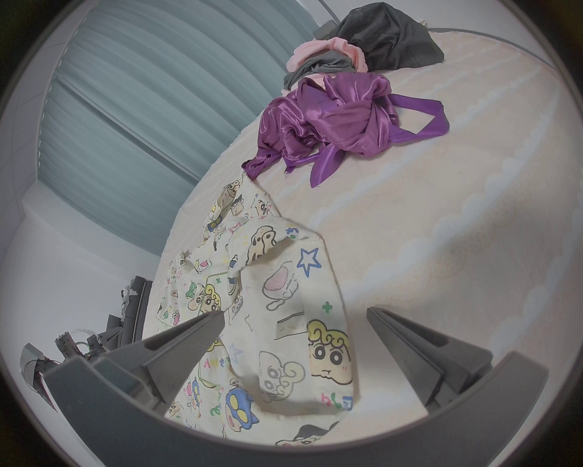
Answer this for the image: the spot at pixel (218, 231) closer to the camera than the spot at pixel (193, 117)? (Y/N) Y
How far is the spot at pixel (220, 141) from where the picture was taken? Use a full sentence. The z-distance from the camera to the spot at pixel (220, 141) is 1.169 m.
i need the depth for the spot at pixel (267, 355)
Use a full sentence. Along the camera's viewing axis, the spot at pixel (267, 355) is 0.118 m out.
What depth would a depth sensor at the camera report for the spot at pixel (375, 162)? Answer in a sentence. The distance between the camera and the spot at pixel (375, 162) comes out to 0.139 m.
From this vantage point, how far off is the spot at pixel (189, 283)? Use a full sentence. Along the camera's viewing axis, the spot at pixel (189, 283) is 0.297 m out.
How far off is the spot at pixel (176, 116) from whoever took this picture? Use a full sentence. From the viewpoint of this photo, the spot at pixel (176, 116) is 0.912 m away.
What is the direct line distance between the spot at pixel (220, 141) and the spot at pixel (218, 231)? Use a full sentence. The distance of the spot at pixel (220, 141) from the spot at pixel (218, 231) is about 1.272 m.
